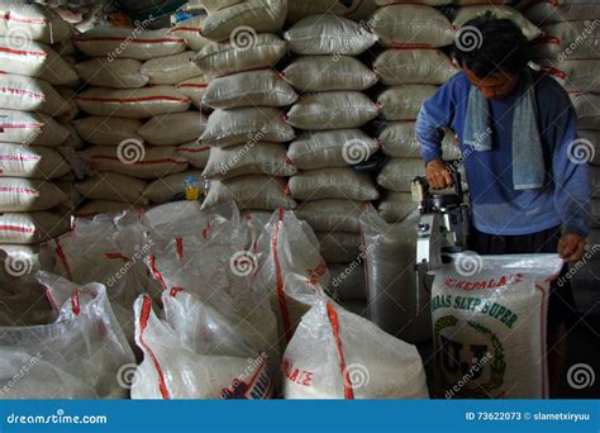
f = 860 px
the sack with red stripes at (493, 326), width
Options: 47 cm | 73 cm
47 cm
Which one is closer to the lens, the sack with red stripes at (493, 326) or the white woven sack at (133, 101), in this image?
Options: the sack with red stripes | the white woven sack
the sack with red stripes
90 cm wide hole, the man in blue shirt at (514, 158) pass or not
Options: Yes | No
Yes
